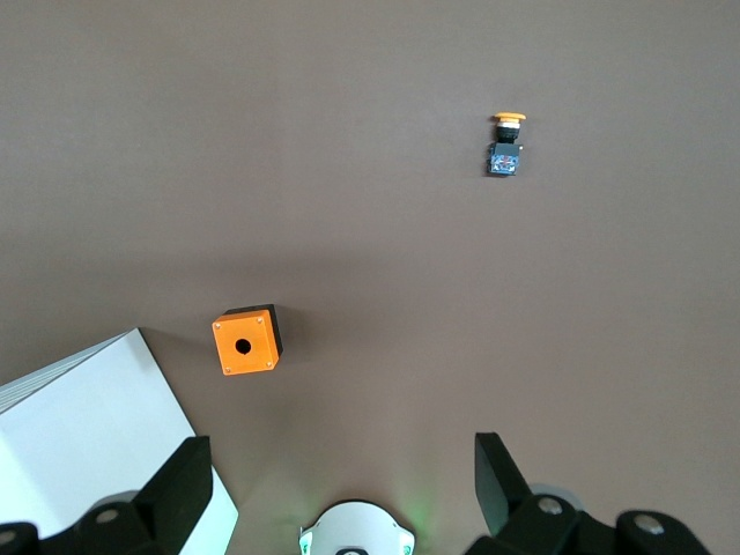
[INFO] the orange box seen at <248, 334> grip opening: 0.085 metres
